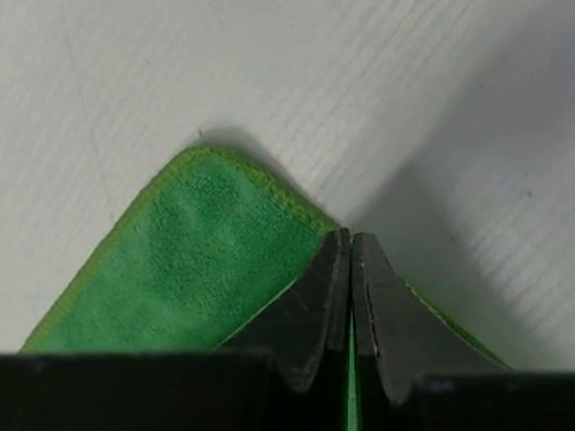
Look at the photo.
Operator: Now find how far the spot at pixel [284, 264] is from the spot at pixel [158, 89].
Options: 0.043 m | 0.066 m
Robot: 0.066 m
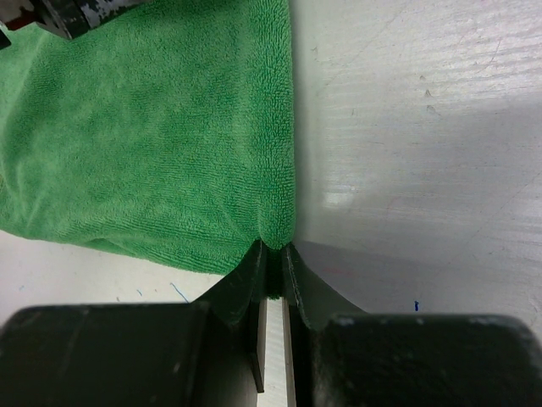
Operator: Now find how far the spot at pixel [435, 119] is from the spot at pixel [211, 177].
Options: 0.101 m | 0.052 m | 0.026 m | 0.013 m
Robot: 0.101 m
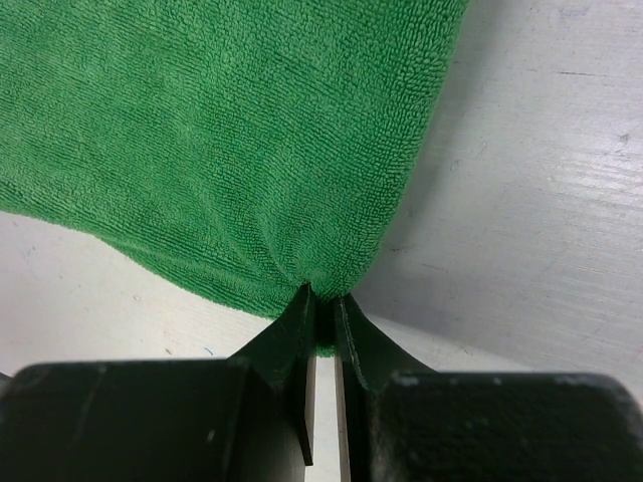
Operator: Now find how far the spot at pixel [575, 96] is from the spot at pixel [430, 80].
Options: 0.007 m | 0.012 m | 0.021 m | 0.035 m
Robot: 0.035 m
